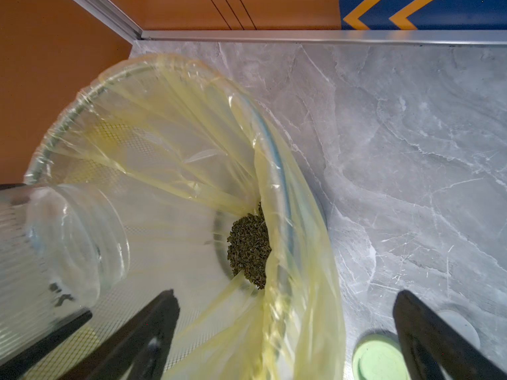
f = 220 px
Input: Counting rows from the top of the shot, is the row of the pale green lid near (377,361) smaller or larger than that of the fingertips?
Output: larger
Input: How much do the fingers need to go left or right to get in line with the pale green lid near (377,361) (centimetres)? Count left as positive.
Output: -13.2
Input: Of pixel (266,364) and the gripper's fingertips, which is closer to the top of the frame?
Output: the gripper's fingertips
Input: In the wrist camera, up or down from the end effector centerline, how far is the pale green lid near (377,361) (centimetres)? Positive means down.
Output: 28.1
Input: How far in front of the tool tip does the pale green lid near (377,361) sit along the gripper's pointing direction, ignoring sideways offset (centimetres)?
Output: 11.6
